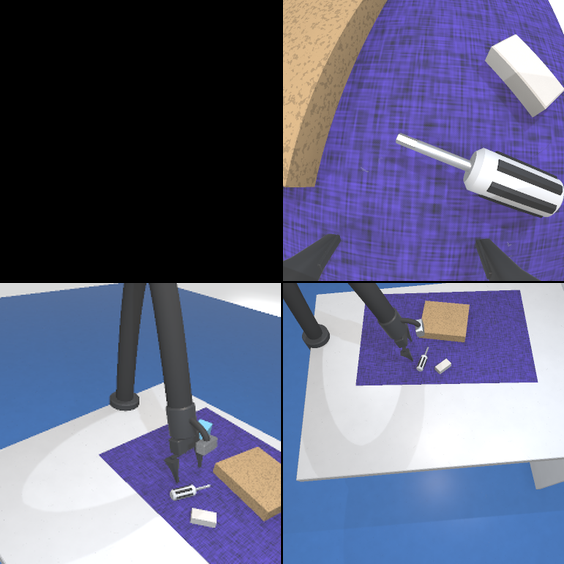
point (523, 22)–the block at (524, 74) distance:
7.4 centimeters
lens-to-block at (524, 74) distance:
9.5 centimeters
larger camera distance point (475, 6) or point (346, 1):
point (475, 6)
